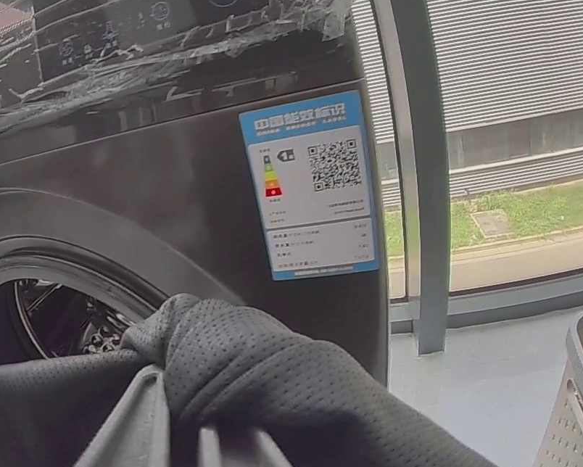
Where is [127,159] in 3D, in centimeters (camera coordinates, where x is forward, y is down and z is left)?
(22.0, -4.6, 10.3)

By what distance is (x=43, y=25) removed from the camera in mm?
179

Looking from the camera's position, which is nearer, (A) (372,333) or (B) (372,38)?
(A) (372,333)

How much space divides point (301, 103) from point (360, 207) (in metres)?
0.070

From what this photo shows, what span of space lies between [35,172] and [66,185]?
0.028 meters

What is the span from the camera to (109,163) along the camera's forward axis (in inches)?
8.77

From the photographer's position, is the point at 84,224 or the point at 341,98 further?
the point at 84,224

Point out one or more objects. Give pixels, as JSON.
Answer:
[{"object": "cloth", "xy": [304, 412]}]

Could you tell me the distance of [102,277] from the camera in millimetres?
281

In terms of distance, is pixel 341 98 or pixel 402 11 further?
pixel 402 11

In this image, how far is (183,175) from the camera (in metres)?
0.223

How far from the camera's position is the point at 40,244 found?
276 mm

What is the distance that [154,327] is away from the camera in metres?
0.094

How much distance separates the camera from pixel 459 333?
1003 millimetres

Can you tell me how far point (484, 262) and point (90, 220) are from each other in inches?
40.03

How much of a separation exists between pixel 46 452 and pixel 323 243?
0.183 m

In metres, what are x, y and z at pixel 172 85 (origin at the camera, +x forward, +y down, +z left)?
(0.194, -0.083, 0.064)

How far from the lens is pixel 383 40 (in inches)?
27.49
